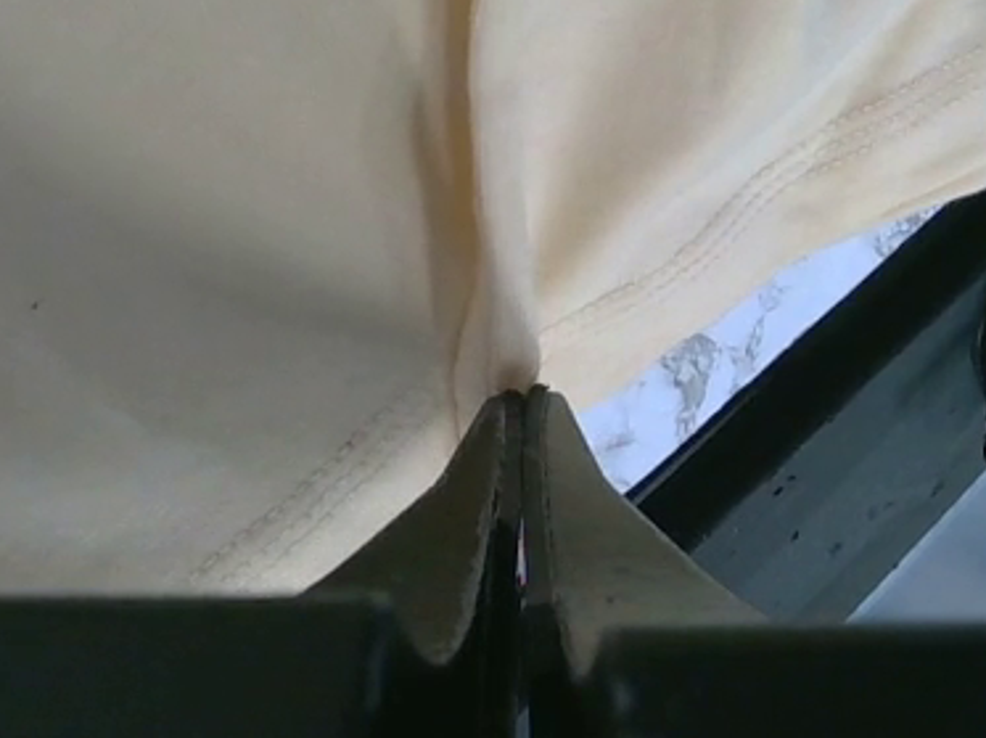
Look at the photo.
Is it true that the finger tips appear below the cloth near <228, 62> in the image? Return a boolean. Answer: true
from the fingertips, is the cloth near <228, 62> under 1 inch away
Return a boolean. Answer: false
